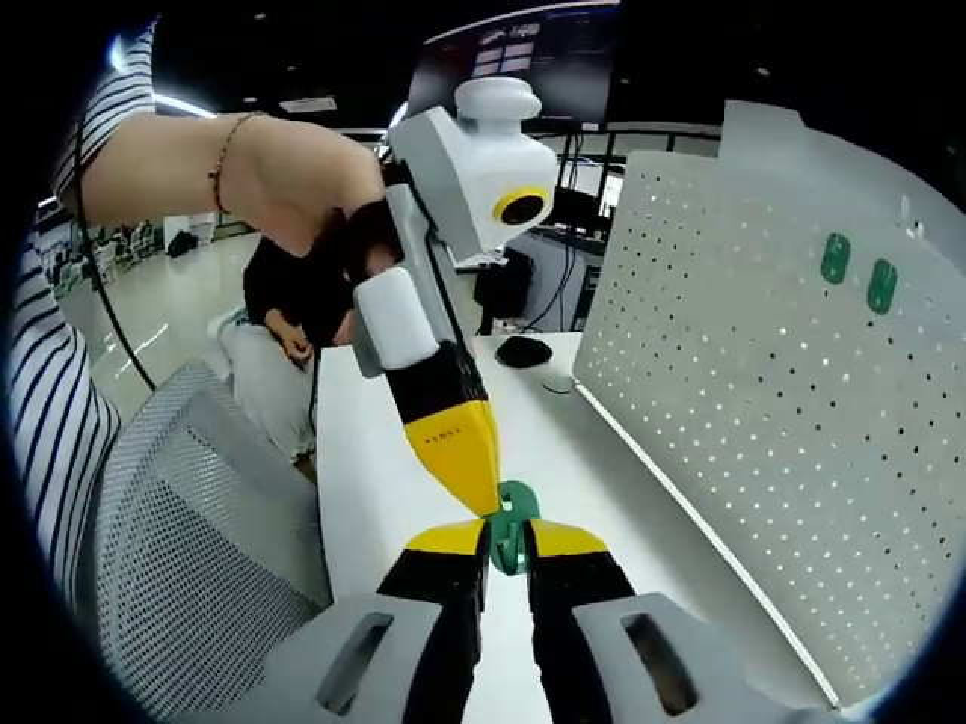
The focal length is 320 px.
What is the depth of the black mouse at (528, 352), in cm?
58.7
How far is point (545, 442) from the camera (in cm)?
38.4
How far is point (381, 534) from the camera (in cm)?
24.2
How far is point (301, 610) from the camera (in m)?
0.14
